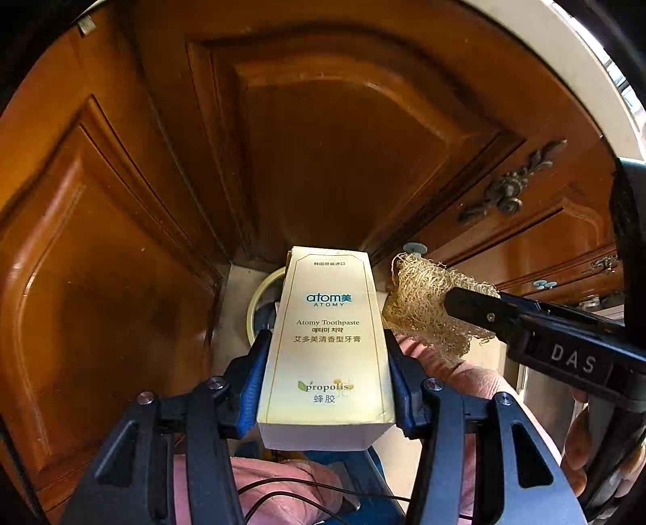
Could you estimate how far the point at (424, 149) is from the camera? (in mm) I'd estimate 174 mm.
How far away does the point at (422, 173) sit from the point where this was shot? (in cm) Somewhere near 20.4 cm.
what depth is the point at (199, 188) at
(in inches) Looks like 11.7 in.
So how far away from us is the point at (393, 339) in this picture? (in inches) It's about 4.3 in away.
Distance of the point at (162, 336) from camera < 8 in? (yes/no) no
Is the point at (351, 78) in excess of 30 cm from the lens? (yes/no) no
